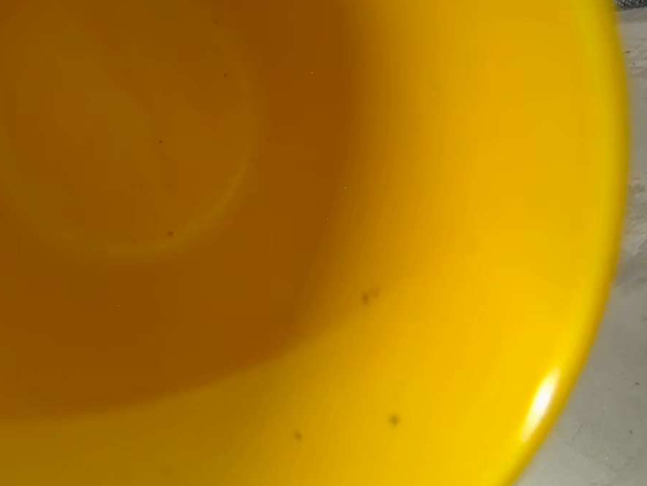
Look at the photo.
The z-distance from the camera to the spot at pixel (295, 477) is 7.5 cm.
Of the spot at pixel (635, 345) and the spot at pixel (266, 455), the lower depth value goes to the spot at pixel (266, 455).
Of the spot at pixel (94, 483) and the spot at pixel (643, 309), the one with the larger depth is the spot at pixel (643, 309).
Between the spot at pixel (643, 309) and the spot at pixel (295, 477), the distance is 36.9 cm.
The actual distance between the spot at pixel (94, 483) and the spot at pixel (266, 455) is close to 2.6 cm.
